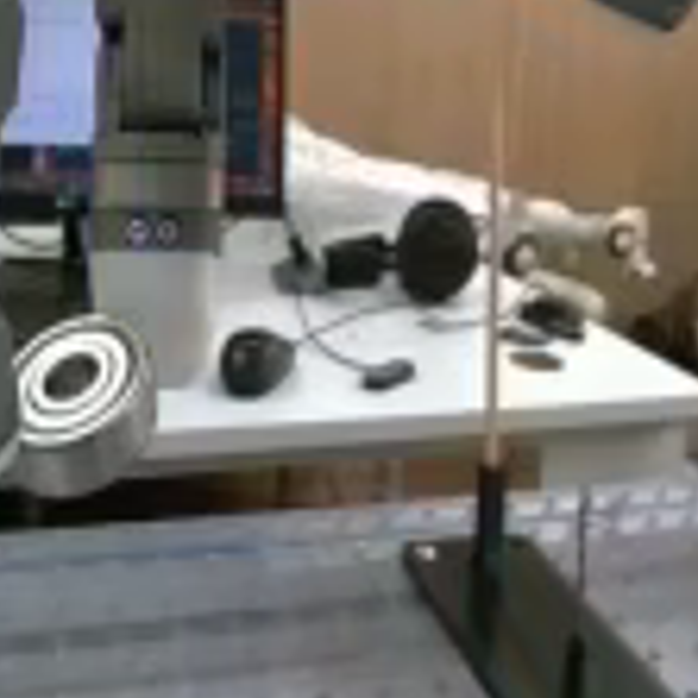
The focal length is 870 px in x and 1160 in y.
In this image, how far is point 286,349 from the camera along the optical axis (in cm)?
83.6

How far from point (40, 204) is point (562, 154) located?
221.0 centimetres

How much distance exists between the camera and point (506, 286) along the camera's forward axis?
3.977ft

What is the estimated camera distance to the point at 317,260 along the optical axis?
3.848 ft

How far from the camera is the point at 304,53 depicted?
247.3cm

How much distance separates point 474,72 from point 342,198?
5.493ft

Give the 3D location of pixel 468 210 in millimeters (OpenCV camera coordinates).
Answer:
(154, -137, 1136)

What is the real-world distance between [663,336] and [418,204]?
90.21 inches

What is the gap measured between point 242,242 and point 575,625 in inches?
36.62

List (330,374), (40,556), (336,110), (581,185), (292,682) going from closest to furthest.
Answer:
1. (292,682)
2. (40,556)
3. (330,374)
4. (336,110)
5. (581,185)

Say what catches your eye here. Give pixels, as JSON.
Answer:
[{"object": "round metal bearing", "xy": [84, 399]}]

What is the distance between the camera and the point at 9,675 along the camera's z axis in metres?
0.335

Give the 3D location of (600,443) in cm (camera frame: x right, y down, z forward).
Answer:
(24.4, 6.8, 88.0)

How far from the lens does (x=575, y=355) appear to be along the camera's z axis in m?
0.981

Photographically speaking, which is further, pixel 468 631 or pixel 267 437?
pixel 267 437

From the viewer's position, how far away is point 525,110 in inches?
110.63

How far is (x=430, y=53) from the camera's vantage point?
2635 millimetres

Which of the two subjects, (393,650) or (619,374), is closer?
(393,650)
